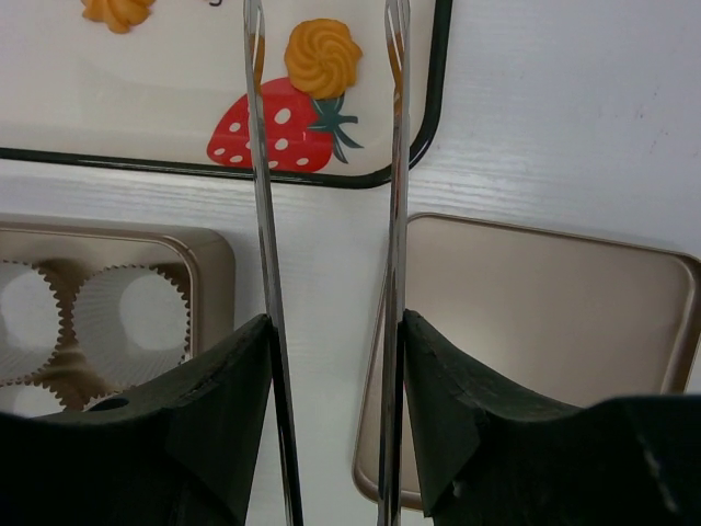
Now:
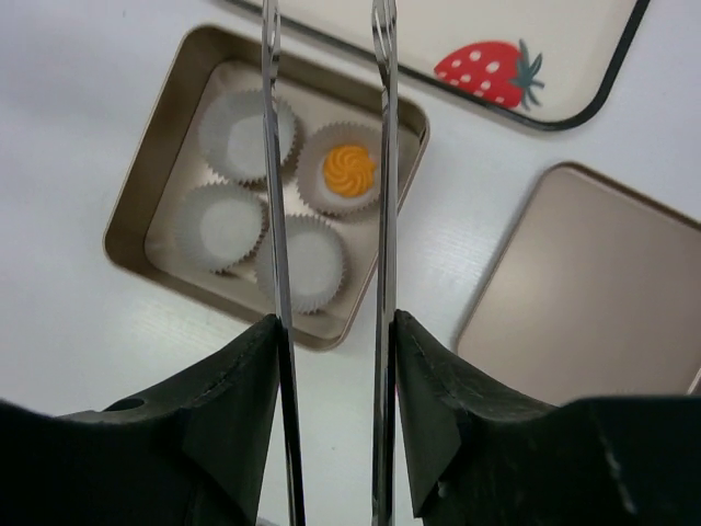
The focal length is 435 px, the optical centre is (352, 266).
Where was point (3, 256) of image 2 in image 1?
out of view
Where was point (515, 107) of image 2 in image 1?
[327, 167]
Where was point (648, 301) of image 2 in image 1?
[571, 348]
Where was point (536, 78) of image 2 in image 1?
[343, 112]
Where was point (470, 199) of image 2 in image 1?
[314, 294]
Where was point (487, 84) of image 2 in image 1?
[283, 144]
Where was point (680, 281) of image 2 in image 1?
[604, 312]
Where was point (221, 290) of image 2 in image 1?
hidden
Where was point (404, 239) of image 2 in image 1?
hidden
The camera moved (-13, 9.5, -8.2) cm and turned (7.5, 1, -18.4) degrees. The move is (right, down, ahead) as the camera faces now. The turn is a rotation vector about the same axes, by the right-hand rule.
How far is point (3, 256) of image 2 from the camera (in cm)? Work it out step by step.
Same point in image 1: out of view, so can't triangulate
Estimated depth ~ 35.9 cm
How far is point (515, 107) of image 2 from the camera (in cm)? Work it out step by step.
Same point in image 1: (327, 167)
Lens distortion: small
Corrected for the turn = (327, 167) rotated by (-7.5, -1, 18.4) degrees = (343, 221)
Disparity in x = 343 - 515 = -172 px
Pixels from centre = 343 - 352 = -9 px
Depth = (focal length * move right - pixels from centre * move ahead) / disparity = (435 * (-13) - (-9) * (-8.2)) / (-172) = (-5655 - 73.8) / (-172) = -5728.8 / (-172) = 33.3 cm
